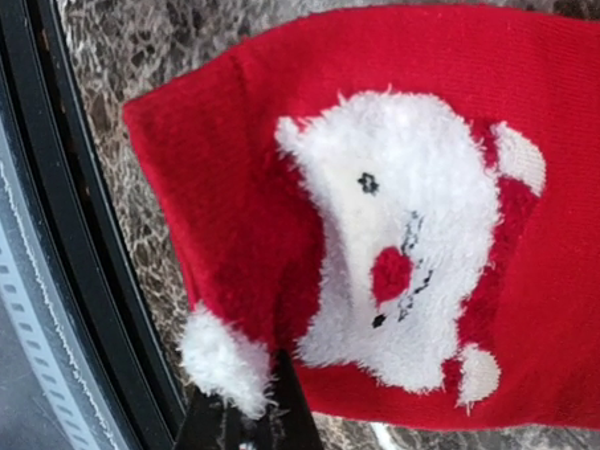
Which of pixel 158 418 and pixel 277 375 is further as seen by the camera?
pixel 158 418

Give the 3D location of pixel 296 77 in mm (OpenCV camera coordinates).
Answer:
(0, -23, 68)

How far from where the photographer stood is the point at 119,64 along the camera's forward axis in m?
0.12

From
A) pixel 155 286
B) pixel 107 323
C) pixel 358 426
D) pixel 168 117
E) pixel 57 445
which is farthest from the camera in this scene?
pixel 57 445

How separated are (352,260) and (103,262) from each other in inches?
4.35

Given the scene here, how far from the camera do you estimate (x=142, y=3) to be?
10.6 centimetres

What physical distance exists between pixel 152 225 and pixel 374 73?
0.291 feet

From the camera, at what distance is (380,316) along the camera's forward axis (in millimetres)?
83

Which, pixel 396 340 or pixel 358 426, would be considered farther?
pixel 358 426

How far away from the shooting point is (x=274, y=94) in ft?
0.23

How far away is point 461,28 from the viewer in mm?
62

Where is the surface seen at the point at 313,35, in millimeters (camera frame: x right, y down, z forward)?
(3, -29, 66)

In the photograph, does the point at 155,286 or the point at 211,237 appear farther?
the point at 155,286

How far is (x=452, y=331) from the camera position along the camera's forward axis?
0.08m

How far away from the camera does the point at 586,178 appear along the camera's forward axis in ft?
0.21

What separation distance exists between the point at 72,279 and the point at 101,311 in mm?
20

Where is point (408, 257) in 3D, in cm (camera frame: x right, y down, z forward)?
(1.9, 0.6, 7.7)

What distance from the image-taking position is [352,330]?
0.08m

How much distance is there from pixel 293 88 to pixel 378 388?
62 mm

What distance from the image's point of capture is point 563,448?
0.301 ft

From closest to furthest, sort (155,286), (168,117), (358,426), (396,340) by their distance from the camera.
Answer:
1. (168,117)
2. (396,340)
3. (358,426)
4. (155,286)

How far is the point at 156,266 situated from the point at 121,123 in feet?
0.15
